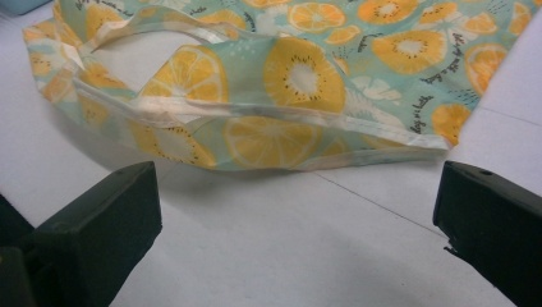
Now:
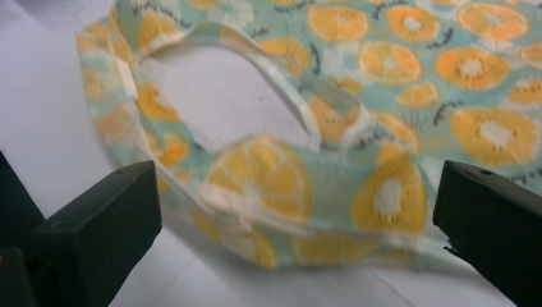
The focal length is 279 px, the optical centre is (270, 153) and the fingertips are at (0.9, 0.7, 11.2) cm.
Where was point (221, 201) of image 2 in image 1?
[152, 105]
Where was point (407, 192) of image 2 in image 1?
[323, 79]
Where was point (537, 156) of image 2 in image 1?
[445, 55]
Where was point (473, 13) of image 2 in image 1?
out of view
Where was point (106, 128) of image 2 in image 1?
[52, 90]
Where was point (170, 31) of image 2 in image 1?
[115, 20]
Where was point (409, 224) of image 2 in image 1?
[329, 103]
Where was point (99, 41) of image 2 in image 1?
[45, 33]
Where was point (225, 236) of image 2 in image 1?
[161, 137]
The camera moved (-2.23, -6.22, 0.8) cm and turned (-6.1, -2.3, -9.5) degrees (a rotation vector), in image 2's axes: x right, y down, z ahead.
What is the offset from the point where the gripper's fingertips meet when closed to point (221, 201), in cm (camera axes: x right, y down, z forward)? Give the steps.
Same point in image 1: (152, 105)
Lens distortion: small
Without the rotation = (152, 105) rotated by (6.1, 2.3, 9.5) degrees = (174, 57)
Disparity in y = 57 - 201 = -144 px
Pixels from centre = 57 - 153 = -96 px
Depth = (focal length × move down - pixels from centre × move ahead) / disparity = (279 × (-6.22) - (-96) × 0.8) / (-144) = (-1735.38 - (-76.8)) / (-144) = -1658.58 / (-144) = 11.5 cm
Right of the camera = (x - centre x) × depth / focal length = (221 - 270) × 11.5 / 279 = -2.0 cm
Down from the camera = (y - centre y) × depth / focal length = (201 - 153) × 11.5 / 279 = 2.0 cm
Offset = (right, down, depth) - fingertips = (-2.0, 2.0, 11.5) - (0.9, 0.7, 11.2) = (-2.9, 1.3, 0.3) cm
Between the fingers? maybe
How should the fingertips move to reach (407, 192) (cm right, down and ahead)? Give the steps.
Same point in image 1: (323, 79)
Lens distortion: small
Without the rotation = (323, 79) rotated by (6.1, 2.3, 9.5) degrees = (351, 57)
Disparity in y = 57 - 192 = -135 px
Pixels from centre = 57 - 153 = -96 px
Depth = (focal length × move down - pixels from centre × move ahead) / disparity = (279 × (-6.22) - (-96) × 0.8) / (-135) = (-1735.38 - (-76.8)) / (-135) = -1658.58 / (-135) = 12.3 cm
Right of the camera = (x - centre x) × depth / focal length = (407 - 270) × 12.3 / 279 = 6.0 cm
Down from the camera = (y - centre y) × depth / focal length = (192 - 153) × 12.3 / 279 = 1.7 cm
Offset = (right, down, depth) - fingertips = (6.0, 1.7, 12.3) - (0.9, 0.7, 11.2) = (5.1, 1.0, 1.1) cm
Between the fingers? no
